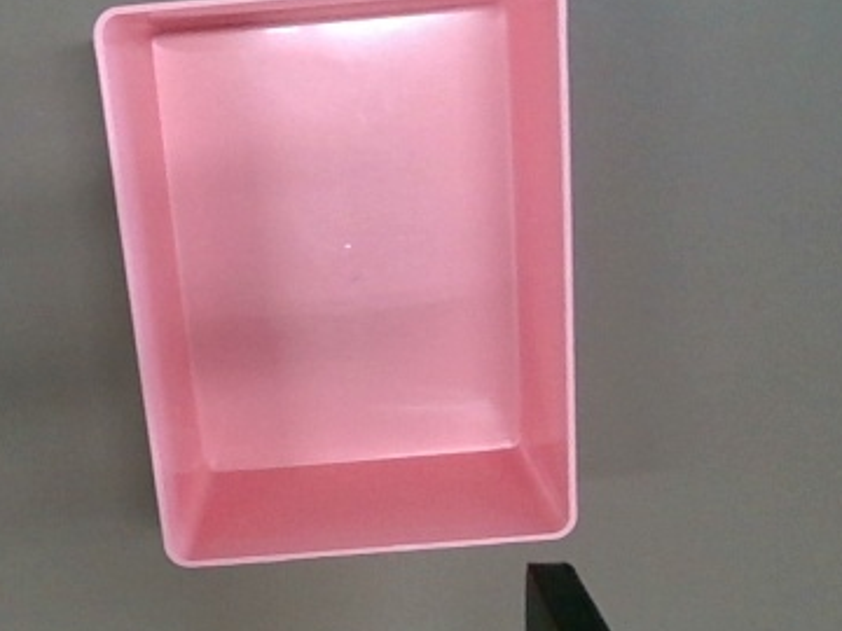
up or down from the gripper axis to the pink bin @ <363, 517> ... down
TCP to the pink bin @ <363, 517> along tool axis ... 38 cm
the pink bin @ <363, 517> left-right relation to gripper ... right
